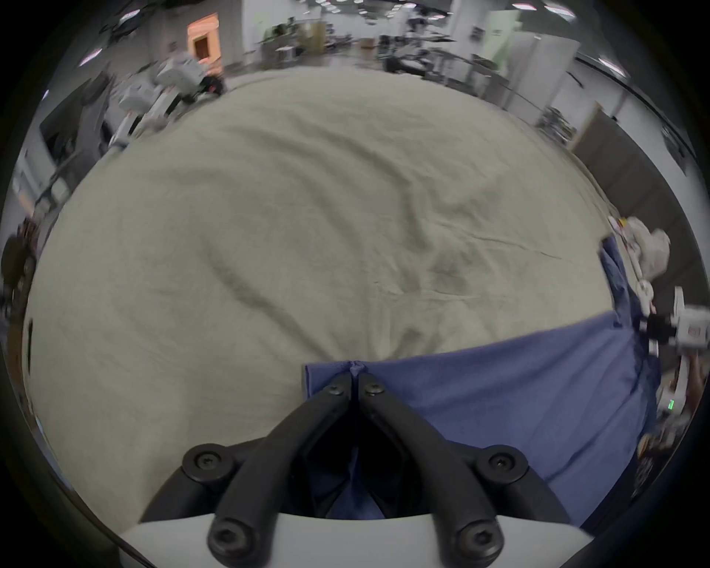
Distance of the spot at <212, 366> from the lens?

0.099 metres

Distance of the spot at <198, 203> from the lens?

0.147 metres

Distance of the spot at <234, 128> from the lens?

0.214 metres

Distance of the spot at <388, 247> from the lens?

0.143 metres

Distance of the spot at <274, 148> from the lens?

0.187 metres

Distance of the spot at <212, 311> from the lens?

0.112 metres

